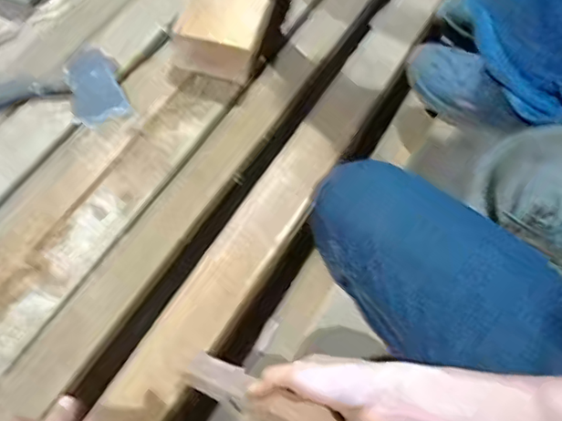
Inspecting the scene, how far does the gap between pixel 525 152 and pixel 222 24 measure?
0.496 m

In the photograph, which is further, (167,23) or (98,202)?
(167,23)

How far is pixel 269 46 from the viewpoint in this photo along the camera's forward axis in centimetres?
94.0

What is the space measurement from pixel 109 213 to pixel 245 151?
214 mm

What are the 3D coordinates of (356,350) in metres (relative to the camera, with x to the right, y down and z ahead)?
(0.095, 0.178, 0.711)

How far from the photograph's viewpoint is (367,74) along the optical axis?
96.7 centimetres

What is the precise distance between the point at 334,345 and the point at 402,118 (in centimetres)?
48.3

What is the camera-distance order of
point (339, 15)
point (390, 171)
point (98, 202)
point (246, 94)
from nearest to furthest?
point (390, 171) → point (98, 202) → point (246, 94) → point (339, 15)

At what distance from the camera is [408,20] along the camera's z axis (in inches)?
41.75

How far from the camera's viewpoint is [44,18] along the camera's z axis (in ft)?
3.637

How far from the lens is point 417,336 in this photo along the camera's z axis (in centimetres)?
49.9

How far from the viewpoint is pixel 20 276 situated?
68.3 cm

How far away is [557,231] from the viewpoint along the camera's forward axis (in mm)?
848

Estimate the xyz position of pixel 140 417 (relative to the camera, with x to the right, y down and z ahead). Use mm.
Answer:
(-156, 231, 619)

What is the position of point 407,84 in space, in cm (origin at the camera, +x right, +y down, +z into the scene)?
(21.8, -21.8, 98.5)

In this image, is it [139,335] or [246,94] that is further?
[246,94]

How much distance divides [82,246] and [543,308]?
0.531m

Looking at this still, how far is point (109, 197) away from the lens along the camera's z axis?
2.501ft

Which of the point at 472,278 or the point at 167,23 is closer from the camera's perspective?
the point at 472,278

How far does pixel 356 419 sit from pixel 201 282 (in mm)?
322

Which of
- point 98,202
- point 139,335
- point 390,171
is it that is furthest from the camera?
point 98,202

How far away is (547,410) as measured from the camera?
0.407m

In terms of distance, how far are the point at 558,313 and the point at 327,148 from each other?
44.2 centimetres
